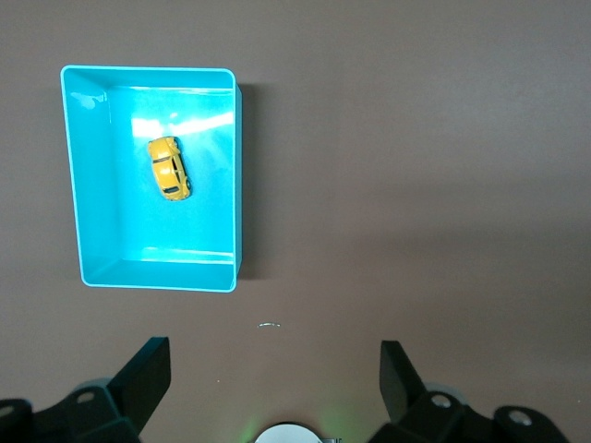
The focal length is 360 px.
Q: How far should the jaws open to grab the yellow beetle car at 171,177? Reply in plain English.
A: The physical width of the yellow beetle car at 171,177 comes out to 0.048 metres.
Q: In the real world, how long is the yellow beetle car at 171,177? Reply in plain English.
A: The true length of the yellow beetle car at 171,177, not its pixel size, is 0.102 metres.
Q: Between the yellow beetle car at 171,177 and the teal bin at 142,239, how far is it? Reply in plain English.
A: Between the teal bin at 142,239 and the yellow beetle car at 171,177, the distance is 0.138 metres.
